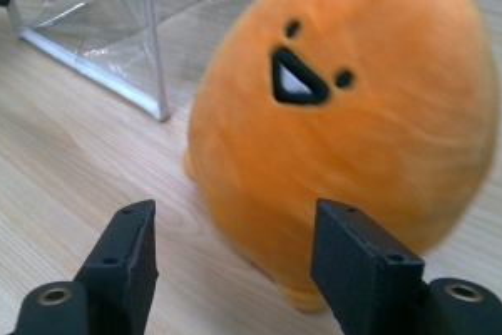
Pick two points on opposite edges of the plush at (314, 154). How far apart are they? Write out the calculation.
Actual size ≈ 12.0 cm
Endpoints: (186, 154), (492, 154)
Size in the image = 492 − 186 = 306 px
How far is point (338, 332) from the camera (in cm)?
17.5
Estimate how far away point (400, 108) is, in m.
0.110
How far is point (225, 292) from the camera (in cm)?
19.1
